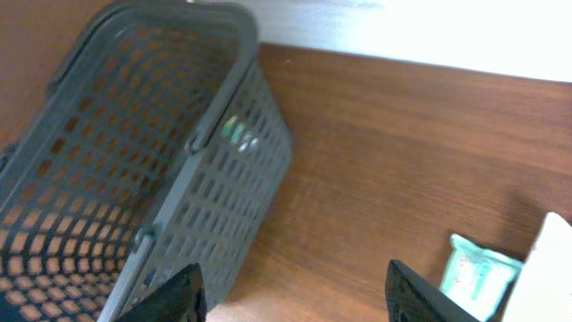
Along where the gripper points, the separation between its tips and the small teal packet at (481, 271) is 0.22 m.
Relative to the gripper, the small teal packet at (481, 271) is on the right.
